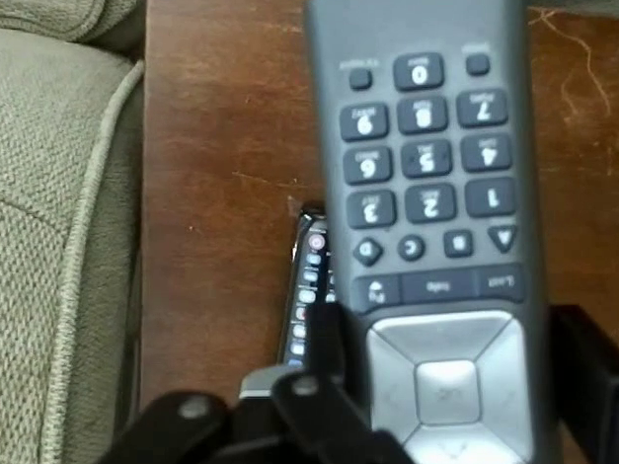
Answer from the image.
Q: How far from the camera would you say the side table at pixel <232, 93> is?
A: Roughly 38.8 cm.
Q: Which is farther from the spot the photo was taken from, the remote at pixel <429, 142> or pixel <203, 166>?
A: Pixel <203, 166>.
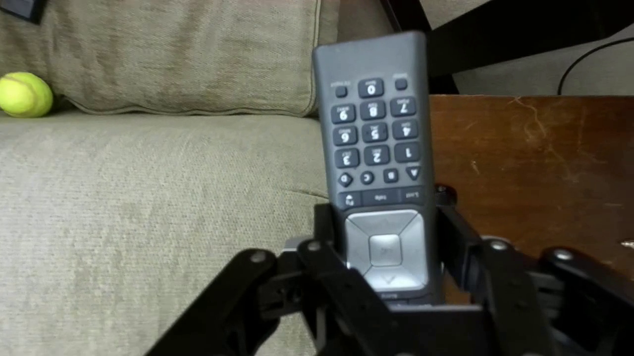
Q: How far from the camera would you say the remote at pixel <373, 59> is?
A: Roughly 15.1 cm.
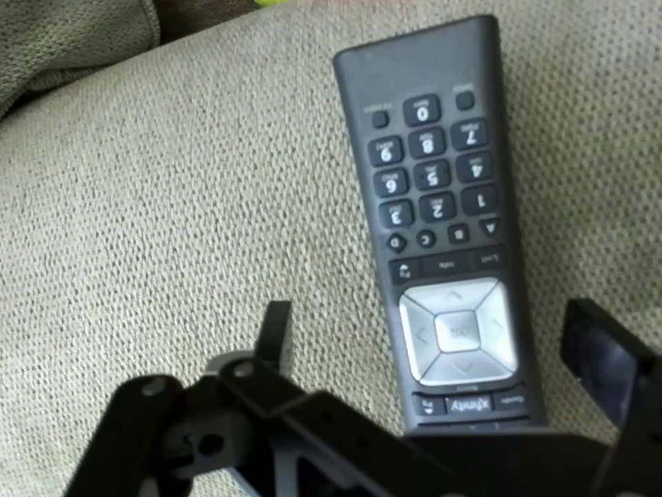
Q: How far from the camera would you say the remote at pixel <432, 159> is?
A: Roughly 15.3 cm.
